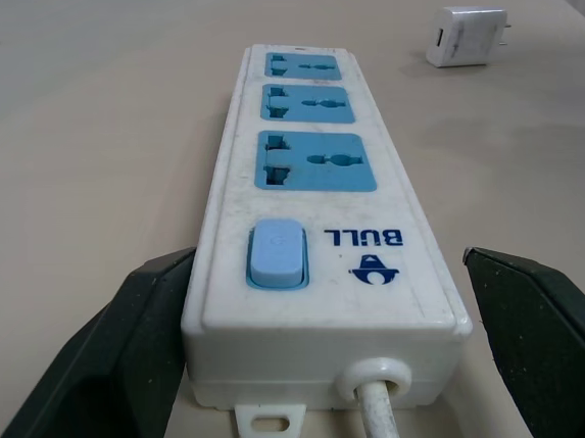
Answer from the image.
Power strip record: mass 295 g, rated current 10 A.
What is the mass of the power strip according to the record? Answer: The power strip's mass is 295 g.
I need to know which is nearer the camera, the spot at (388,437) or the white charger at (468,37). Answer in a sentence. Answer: Measured from the camera, the closer of the spot at (388,437) and the white charger at (468,37) is the spot at (388,437).
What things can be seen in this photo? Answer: power strip, charger, tabletop, two dark gripper fingers
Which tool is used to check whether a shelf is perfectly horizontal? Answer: a spirit level
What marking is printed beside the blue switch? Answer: It has the word BULL, upside down in this view, and a dark blue logo.
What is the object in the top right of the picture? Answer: a white plug-in charger
